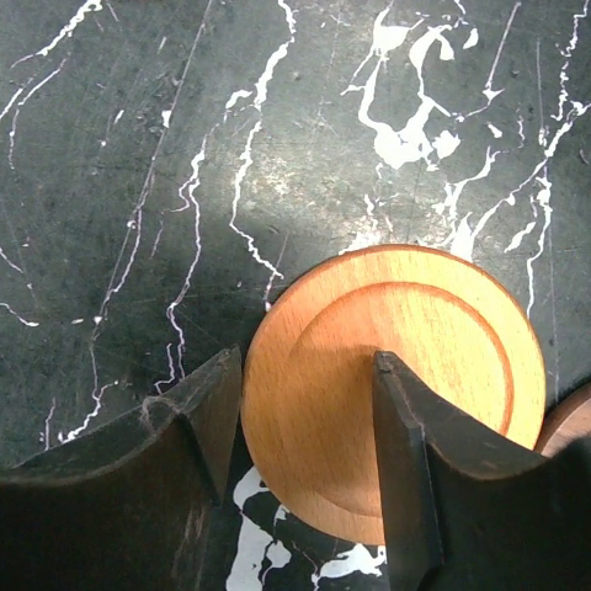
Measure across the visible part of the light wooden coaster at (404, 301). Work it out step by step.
Physical size: about 8.8 cm
Edge pixels: (256, 465), (513, 299)
Size in the image = sqrt((513 - 256)^2 + (465 - 299)^2) = 306 px
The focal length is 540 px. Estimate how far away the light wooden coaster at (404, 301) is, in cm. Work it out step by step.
Depth = focal length * physical size / size in the image = 540 * 8.8 / 306 = 15.5 cm
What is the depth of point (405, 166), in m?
0.155
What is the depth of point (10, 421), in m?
0.150
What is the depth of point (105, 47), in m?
0.142
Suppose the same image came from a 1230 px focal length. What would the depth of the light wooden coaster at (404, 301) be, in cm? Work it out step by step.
Depth = focal length * physical size / size in the image = 1230 * 8.8 / 306 = 35.4 cm
